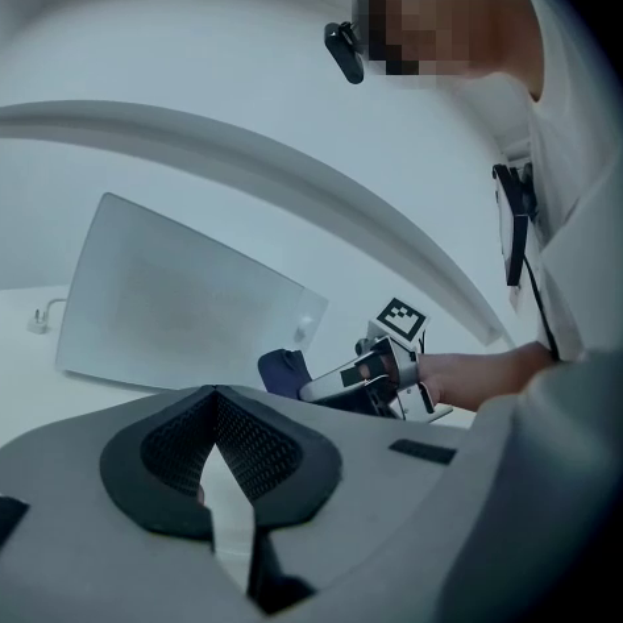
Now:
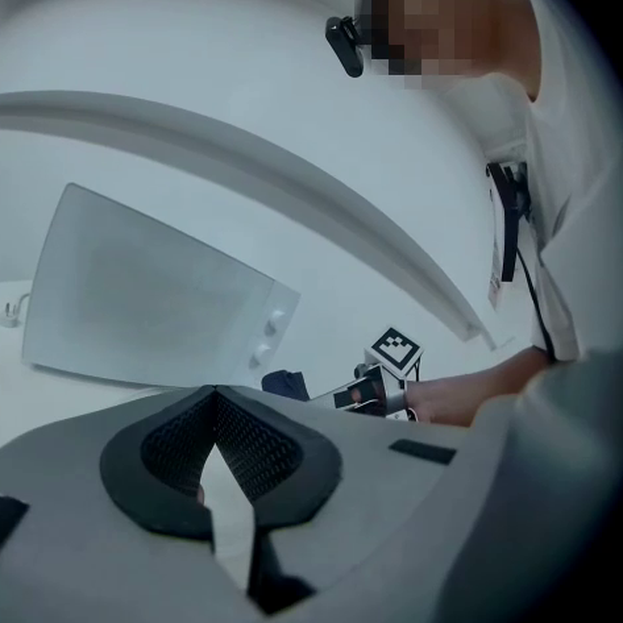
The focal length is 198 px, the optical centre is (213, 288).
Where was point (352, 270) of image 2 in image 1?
[375, 274]
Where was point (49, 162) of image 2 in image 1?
[72, 171]
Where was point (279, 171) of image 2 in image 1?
[300, 176]
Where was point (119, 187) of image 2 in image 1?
[142, 195]
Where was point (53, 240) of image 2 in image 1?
[90, 249]
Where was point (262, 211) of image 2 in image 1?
[284, 216]
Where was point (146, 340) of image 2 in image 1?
[179, 346]
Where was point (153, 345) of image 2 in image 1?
[185, 352]
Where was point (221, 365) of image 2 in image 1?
[250, 371]
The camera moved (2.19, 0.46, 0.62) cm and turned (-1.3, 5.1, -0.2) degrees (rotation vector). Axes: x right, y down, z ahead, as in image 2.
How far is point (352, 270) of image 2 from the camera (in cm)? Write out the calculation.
Same point in image 1: (375, 274)
Lens distortion: too large to triangulate
Depth ≈ 82.3 cm
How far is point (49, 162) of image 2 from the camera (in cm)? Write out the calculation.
Same point in image 1: (72, 171)
Lens distortion: too large to triangulate
Depth ≈ 71.9 cm
